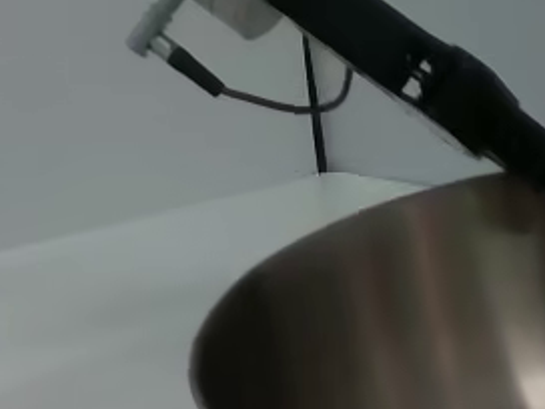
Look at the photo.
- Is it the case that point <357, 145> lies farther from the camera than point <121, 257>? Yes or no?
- yes
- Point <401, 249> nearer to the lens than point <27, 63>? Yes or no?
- yes
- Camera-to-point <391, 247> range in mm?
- around 435 millimetres
